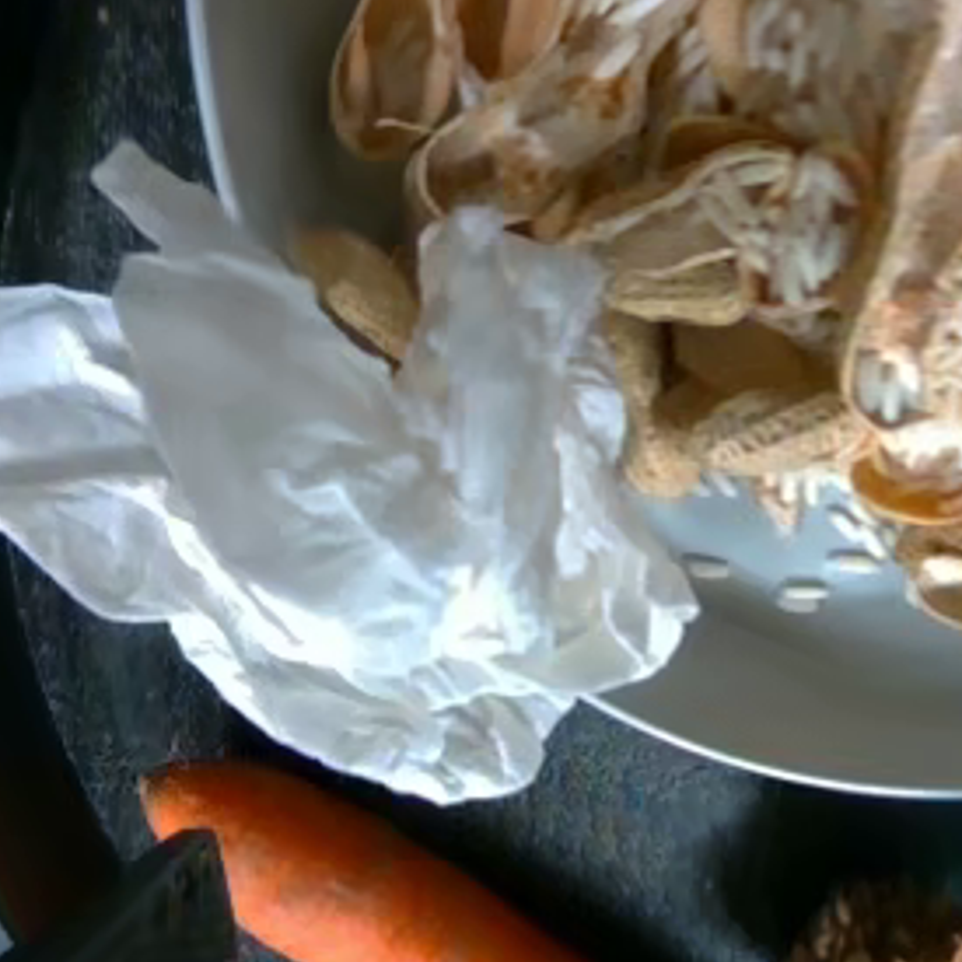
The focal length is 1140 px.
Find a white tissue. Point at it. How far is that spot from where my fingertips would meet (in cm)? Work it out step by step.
Where the fingertips would meet: pixel (606, 887), depth ≈ 9.5 cm
White tissue: pixel (386, 550), depth ≈ 9.3 cm
Ahead = object depth - fingertip depth = 9.3 - 9.5 = -0.2 cm
Right of the fingertips ≈ -1.8 cm
Down from the fingertips ≈ -2.8 cm
Straight-line distance = sqrt(ahead^2 + right^2 + down^2) = sqrt((-0.2)^2 + (-1.8)^2 + (-2.8)^2) = 3.3 cm
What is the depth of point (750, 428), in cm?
12.5
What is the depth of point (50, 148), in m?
0.12
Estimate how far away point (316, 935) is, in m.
0.15
